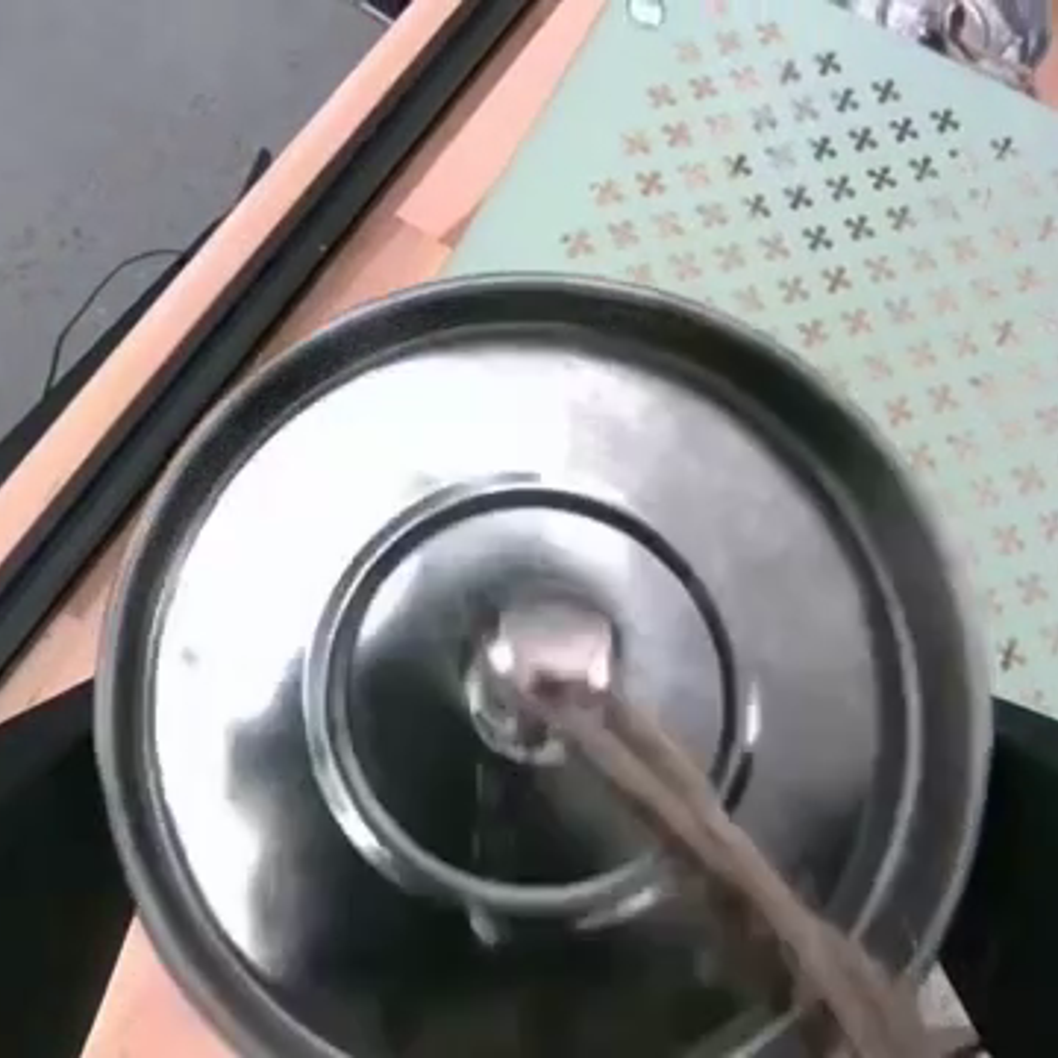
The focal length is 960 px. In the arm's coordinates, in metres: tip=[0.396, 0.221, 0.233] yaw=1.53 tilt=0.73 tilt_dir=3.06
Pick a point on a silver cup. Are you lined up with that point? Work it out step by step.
Silver cup: pixel (539, 674)
Spot straight below the gripper: (517, 706)
Error right in the image ≈ -0.001 m
Error up in the image ≈ -0.003 m
Image right, in the arm's axes = (cos(yaw), sin(yaw)) = (cos(1.53), sin(1.53)) = (0.041, 0.999)
Image up, in the arm's axes = (-sin(yaw), cos(yaw)) = (-0.999, 0.041)
Move = error right × image right + error up × image up = -0.001 × (0.041, 0.999) + (-0.003) × (-0.999, 0.041) = (0.003, -0.001) m
Goal = tip + move = (0.396, 0.221) + (0.003, -0.001) = (0.399, 0.220) m
Length of the move = √(0.003² + (-0.001)²) = 0.003 m
Lined up (within 0.02 m)? 0.003 < 0.02, so yes
